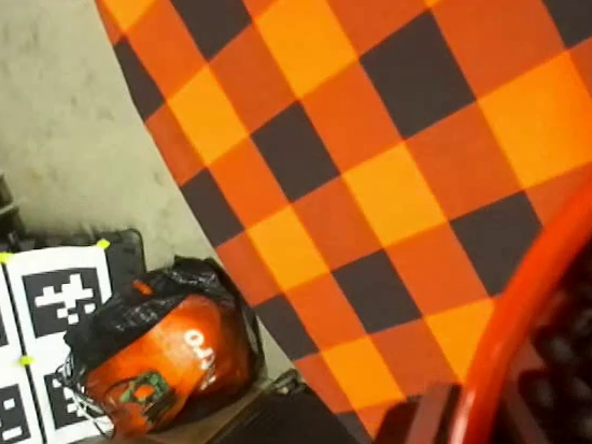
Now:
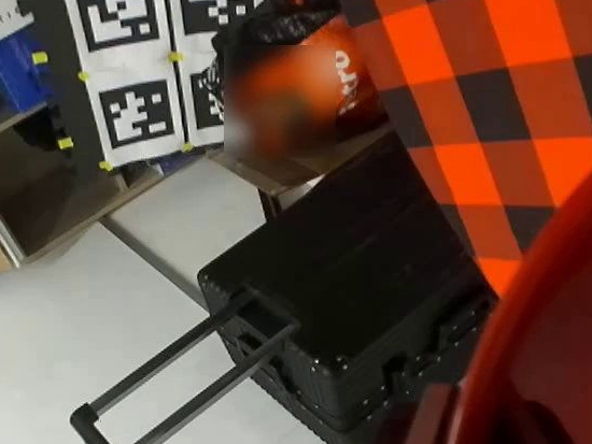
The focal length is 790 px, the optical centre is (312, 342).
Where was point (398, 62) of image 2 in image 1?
[269, 270]
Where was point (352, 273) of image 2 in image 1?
out of view
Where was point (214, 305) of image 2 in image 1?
out of view
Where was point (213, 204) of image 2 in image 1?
out of view
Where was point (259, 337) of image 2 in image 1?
out of view
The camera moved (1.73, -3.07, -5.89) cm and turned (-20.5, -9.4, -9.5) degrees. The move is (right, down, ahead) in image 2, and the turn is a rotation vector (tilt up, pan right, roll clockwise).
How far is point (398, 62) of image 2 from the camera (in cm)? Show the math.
In image 1: (269, 270)
Lens distortion: small
Without the rotation = (269, 270) rotated by (20.5, 9.4, 9.5) degrees = (442, -35)
Shift in y = -35 - 62 = -97 px
Pixels from centre = -35 - 342 = -377 px
Depth = (focal length × move down - pixels from centre × move ahead) / shift = (790 × (-3.07) - (-377) × (-5.89)) / (-97) = (-2425.3 - 2220.53) / (-97) = -4645.83 / (-97) = 47.9 cm
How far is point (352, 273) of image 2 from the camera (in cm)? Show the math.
In image 1: out of view, so can't triangulate
Depth ≈ 148.3 cm
